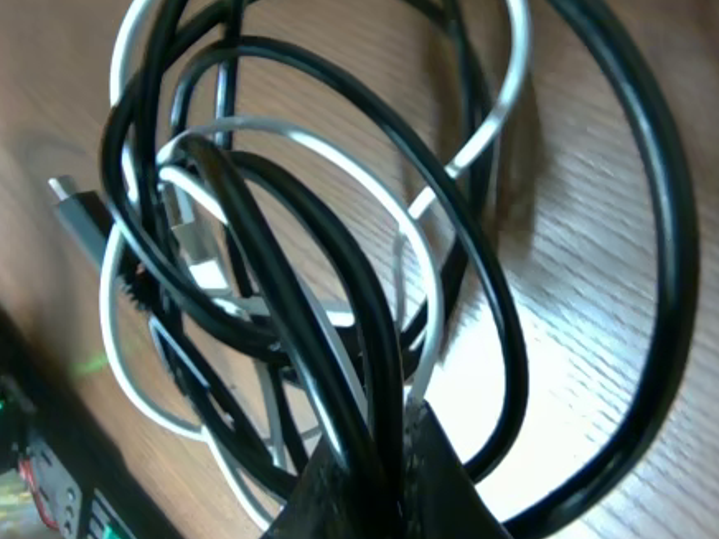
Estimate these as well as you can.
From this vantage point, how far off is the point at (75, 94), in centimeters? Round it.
About 30 cm.
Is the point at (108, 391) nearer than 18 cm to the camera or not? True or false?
False.
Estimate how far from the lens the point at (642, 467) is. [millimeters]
About 161 mm.
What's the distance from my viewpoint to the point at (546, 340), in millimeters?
About 170 mm.
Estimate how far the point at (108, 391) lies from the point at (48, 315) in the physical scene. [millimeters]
About 80 mm.
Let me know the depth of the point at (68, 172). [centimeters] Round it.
About 33 cm.
